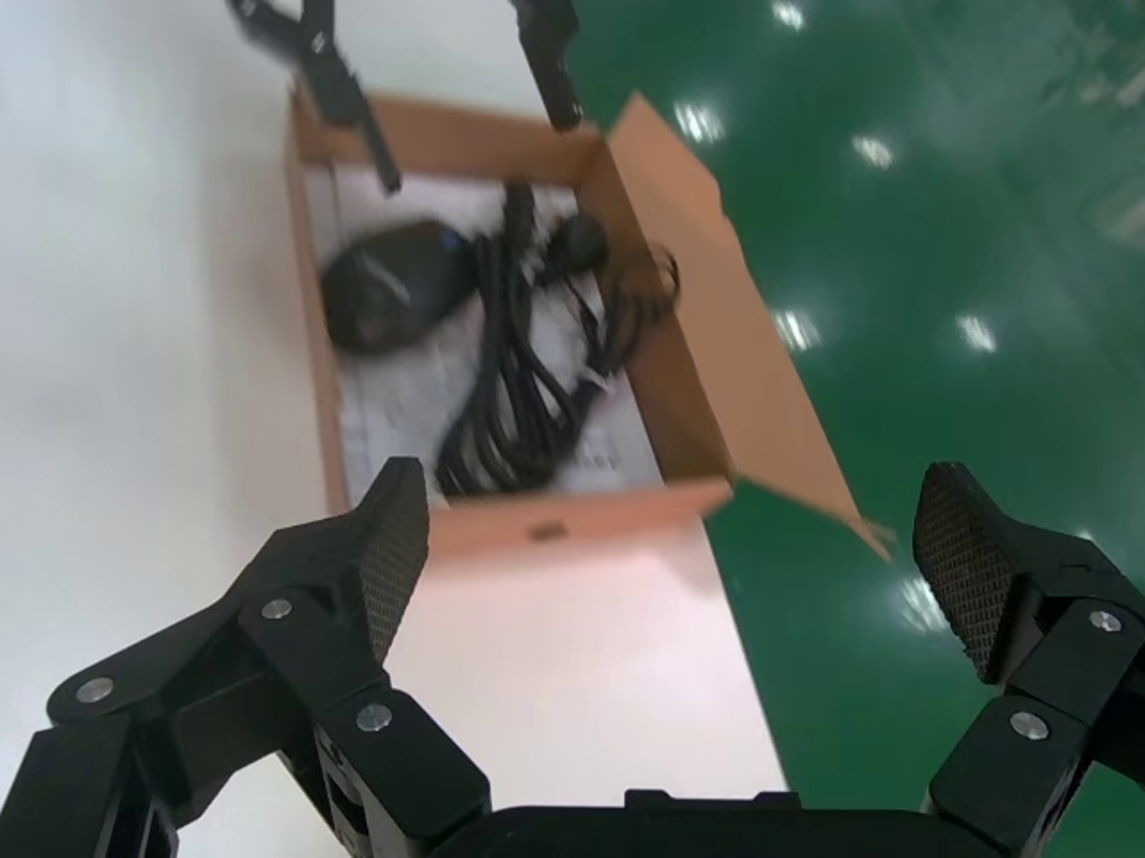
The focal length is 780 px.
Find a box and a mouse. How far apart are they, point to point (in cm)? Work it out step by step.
Box: pixel (727, 412), depth ~ 37.9 cm
Mouse: pixel (399, 277), depth ~ 35.6 cm
Gap across the image ~ 16.4 cm
Depth gap = 37.9 - 35.6 = 2.3 cm
Total distance = sqrt(gap across the image**2 + depth gap**2) = sqrt(16.4**2 + 2.3**2) = 16.6 cm
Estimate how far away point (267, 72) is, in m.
0.413
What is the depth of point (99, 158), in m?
0.353
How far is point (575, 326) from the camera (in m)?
0.414
